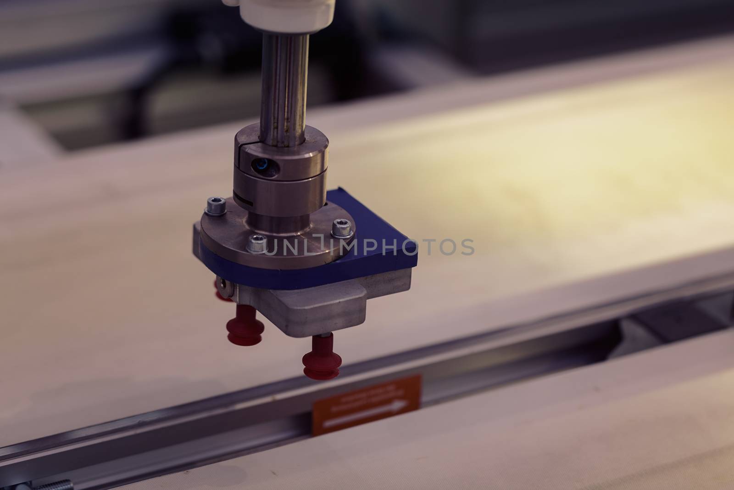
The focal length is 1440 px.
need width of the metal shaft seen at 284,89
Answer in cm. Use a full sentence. Measured across, the metal shaft seen at 284,89 comes to 1.7 cm.
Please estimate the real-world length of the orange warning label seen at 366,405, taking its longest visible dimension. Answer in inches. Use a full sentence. Along its longest axis, the orange warning label seen at 366,405 measures 2.2 in.
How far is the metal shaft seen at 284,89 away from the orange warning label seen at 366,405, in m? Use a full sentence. The metal shaft seen at 284,89 and the orange warning label seen at 366,405 sit about 0.206 m from each other.
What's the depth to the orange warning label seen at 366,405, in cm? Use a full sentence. The range from the camera to the orange warning label seen at 366,405 is 70.6 cm.
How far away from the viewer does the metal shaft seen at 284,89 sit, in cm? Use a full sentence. The camera sees the metal shaft seen at 284,89 at a depth of 55.8 cm.
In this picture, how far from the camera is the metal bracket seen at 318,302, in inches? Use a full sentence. Measured from the camera, the metal bracket seen at 318,302 is 22.3 in away.
